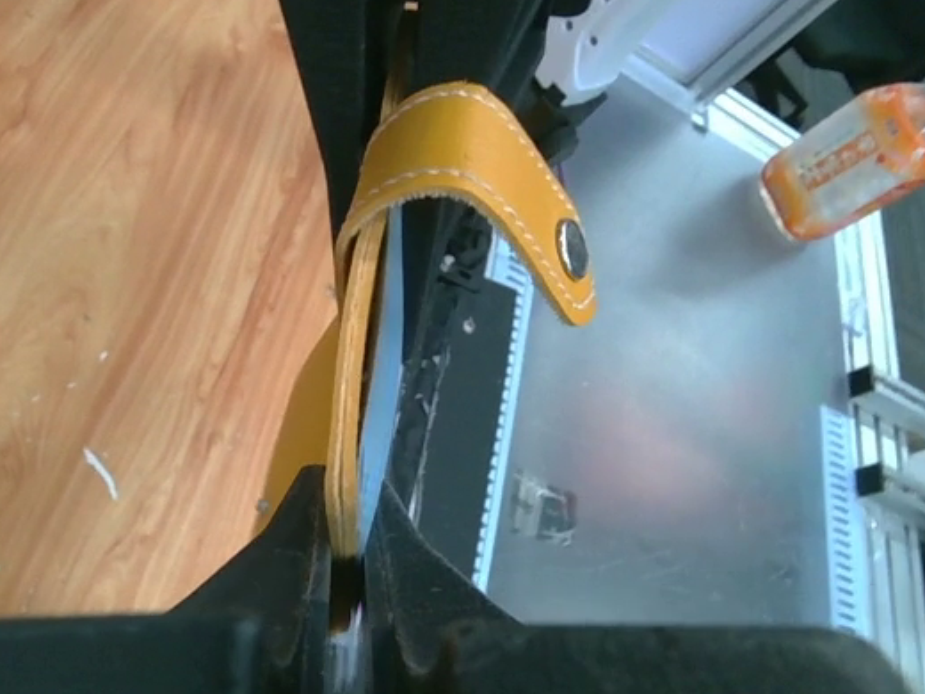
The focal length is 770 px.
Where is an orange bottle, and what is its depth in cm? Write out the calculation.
Location: (879, 146)
Edge pixels: (856, 99), (910, 191)
Size in pixels = √((910 - 856)² + (191 - 99)²) = 107 px
True size ≈ 10.1 cm
Depth = focal length · true size / size in pixels = 770 · 10.1 / 107 = 72.7 cm
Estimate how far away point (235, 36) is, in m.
0.589
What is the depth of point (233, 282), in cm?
51.3
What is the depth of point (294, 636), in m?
0.080
